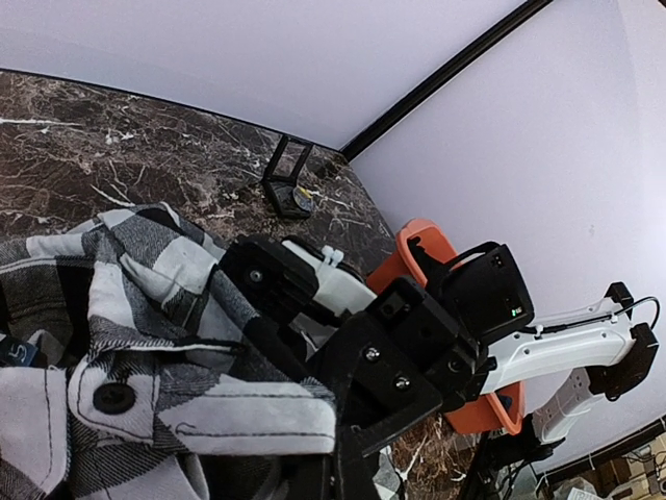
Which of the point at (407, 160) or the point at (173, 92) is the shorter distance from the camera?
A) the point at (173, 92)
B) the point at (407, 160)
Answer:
A)
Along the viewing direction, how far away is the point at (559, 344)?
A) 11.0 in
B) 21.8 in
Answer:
A)
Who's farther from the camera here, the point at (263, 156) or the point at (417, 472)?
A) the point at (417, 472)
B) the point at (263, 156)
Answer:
B)
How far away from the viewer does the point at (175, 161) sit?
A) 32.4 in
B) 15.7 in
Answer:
B)
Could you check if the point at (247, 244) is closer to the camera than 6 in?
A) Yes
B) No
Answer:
B)
